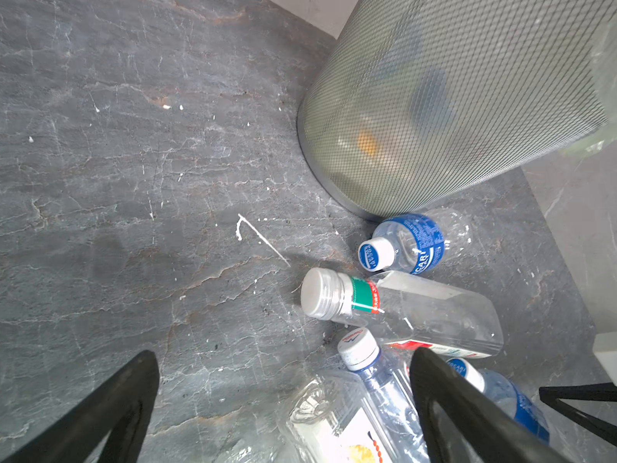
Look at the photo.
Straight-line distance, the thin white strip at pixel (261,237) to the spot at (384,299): 12.4 centimetres.
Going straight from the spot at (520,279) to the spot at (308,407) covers 47.8 centimetres.
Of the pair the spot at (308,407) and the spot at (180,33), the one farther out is the spot at (180,33).
